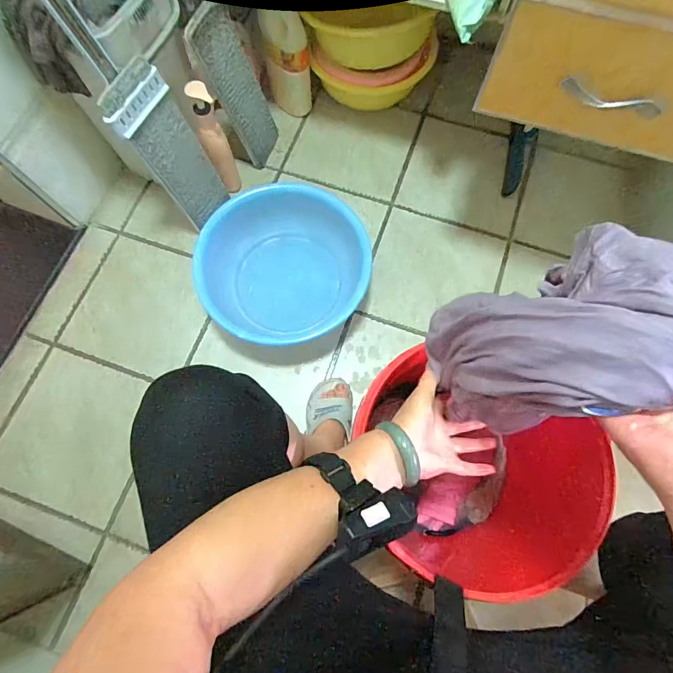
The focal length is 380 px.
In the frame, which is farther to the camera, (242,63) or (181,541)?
(242,63)

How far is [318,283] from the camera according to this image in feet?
2.996

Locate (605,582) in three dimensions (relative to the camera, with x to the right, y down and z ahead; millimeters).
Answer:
(336, 308, 480)

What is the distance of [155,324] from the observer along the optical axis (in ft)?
2.908

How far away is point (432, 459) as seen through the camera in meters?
0.399

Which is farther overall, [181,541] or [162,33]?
[162,33]

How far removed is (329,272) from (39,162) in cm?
64.9

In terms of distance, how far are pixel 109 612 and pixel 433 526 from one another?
540 millimetres

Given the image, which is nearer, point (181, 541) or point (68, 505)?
point (181, 541)

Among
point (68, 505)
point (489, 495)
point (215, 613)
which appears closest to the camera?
point (215, 613)

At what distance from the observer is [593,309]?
263mm

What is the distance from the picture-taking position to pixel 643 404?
9.41 inches

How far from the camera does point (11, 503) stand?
748 mm

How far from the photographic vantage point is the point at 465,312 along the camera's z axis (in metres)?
0.359

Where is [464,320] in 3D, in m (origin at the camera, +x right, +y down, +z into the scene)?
(0.119, -0.015, 0.358)

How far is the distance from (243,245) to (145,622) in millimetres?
733

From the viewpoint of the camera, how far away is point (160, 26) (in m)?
0.670

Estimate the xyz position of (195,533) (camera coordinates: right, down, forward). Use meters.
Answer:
(-0.100, 0.140, 0.272)

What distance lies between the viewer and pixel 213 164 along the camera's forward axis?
2.857 feet

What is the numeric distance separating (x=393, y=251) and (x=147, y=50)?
600 millimetres

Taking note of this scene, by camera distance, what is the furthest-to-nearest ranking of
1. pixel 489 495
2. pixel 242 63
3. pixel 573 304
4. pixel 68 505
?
pixel 242 63
pixel 68 505
pixel 489 495
pixel 573 304

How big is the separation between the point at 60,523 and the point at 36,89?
0.872 meters

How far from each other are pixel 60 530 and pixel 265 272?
66.8 centimetres
